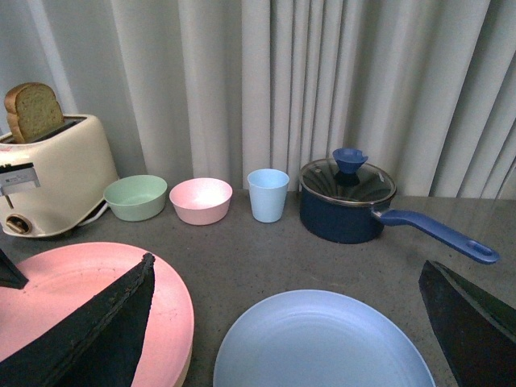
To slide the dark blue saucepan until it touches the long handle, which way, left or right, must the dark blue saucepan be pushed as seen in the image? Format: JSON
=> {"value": "right"}
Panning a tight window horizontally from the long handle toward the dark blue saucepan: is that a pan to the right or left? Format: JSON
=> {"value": "left"}
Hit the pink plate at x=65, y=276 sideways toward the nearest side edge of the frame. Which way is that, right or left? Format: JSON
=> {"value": "left"}
